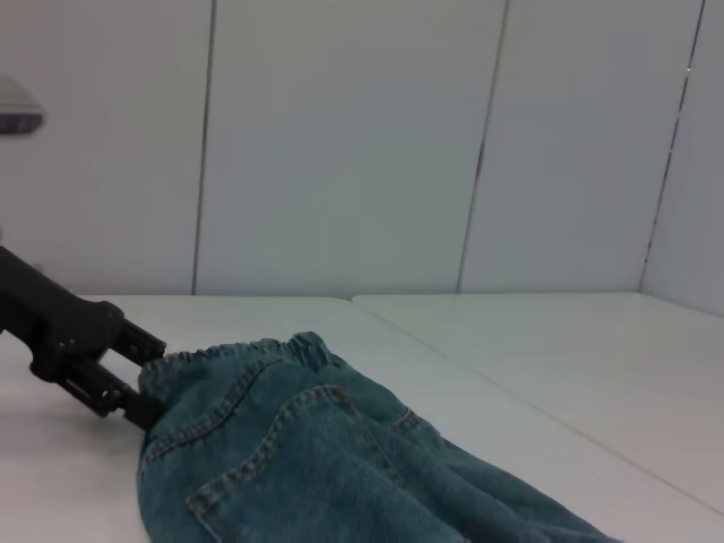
Point (423,148) is at a depth of 884 mm.
Weighing point (174,396) against point (668,177) for camera distance, the nearer is point (174,396).
Depth comparison of point (325,282) and point (516,498): the farther is point (325,282).
The camera sees point (561,117) at a depth of 962 mm.
Along the camera's viewing axis, point (647,66) is 998 mm out.
The direct distance between point (647,66) and point (668,177) works out to 187 mm.
